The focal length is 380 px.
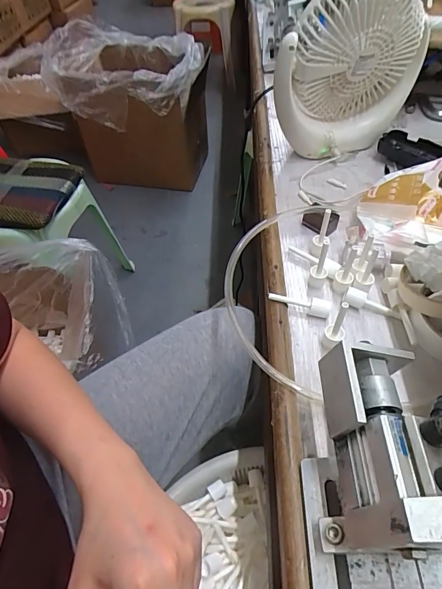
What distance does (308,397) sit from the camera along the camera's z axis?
1.101ft

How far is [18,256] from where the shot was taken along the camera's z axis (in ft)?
2.787

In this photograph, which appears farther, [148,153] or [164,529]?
[148,153]

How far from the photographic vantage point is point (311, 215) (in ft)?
1.506

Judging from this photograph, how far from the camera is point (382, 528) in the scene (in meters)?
0.210

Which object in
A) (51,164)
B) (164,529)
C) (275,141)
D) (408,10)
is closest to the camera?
(164,529)

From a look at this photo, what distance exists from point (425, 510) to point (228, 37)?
237.9 centimetres

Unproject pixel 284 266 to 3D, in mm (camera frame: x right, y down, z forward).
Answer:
(75, -33, 448)

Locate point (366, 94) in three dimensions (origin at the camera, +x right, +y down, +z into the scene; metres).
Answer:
(0.214, -0.293, 0.554)

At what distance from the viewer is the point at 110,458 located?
29.1cm

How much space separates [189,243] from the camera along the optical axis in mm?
1483

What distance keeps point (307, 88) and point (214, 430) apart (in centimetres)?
46.0

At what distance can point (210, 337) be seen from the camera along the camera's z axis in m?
0.445

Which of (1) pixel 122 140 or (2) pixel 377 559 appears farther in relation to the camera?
(1) pixel 122 140

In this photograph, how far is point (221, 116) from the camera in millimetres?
2424

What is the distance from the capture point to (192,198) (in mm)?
1630

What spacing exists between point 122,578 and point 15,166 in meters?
1.087

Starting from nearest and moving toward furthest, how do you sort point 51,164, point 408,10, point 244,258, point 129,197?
point 408,10 < point 244,258 < point 51,164 < point 129,197

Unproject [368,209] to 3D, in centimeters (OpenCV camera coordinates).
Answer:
(18.2, -10.5, 46.4)

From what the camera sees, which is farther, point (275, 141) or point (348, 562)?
point (275, 141)

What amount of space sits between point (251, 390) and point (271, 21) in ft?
2.785

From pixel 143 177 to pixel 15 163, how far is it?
641 millimetres

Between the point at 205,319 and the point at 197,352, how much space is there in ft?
0.161
